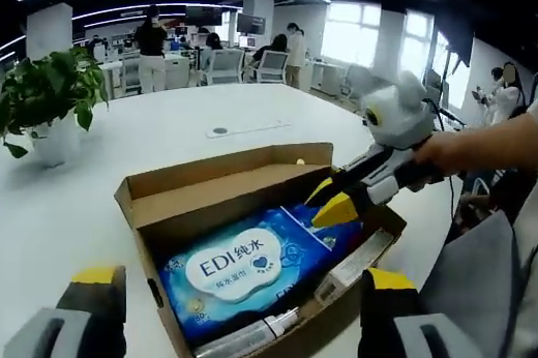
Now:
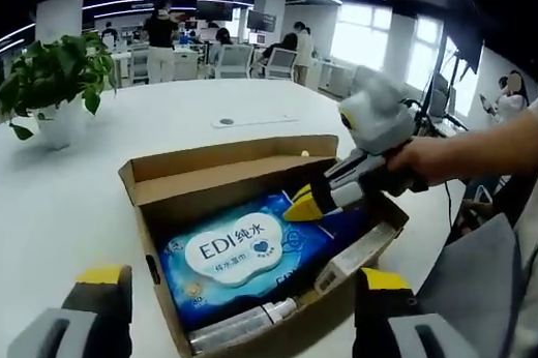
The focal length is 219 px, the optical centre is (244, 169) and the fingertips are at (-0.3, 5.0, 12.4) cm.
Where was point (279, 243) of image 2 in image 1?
[278, 257]
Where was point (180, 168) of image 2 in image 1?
[176, 183]
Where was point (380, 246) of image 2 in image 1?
[378, 254]
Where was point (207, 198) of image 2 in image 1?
[204, 216]
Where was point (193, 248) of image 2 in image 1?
[194, 266]
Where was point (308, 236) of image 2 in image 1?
[306, 249]
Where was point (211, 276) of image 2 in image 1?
[212, 293]
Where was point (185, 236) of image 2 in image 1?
[185, 254]
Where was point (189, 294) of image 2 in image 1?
[192, 310]
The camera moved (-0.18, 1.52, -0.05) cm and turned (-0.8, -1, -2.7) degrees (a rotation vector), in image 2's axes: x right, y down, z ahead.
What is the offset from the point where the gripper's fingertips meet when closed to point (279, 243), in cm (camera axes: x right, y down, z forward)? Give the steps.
Same point in image 1: (278, 257)
Lens distortion: too large to triangulate
Estimated depth ≈ 22.4 cm
Right of the camera ≈ 3.7 cm
Down from the camera ≈ 7.9 cm
Offset = (right, down, depth) − fingertips = (3.7, 7.9, 22.4) − (-0.3, 5.0, 12.4) = (4.0, 2.9, 10.0) cm
Between the fingers? no
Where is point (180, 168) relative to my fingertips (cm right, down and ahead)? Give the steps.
Same point in image 1: (176, 183)
Lens distortion: small
Corrected for the turn = (176, 183) rotated by (0.8, 1, 2.7) degrees = (180, 177)
Parallax in y = 177 − 168 = 9 px, too small to triangulate
Estimated depth ≈ 36.1 cm
Right of the camera ≈ -11.0 cm
Down from the camera ≈ -0.2 cm
Offset = (right, down, depth) − fingertips = (-11.0, -0.2, 36.1) − (-0.3, 5.0, 12.4) = (-10.7, -5.2, 23.7) cm
Between the fingers? no
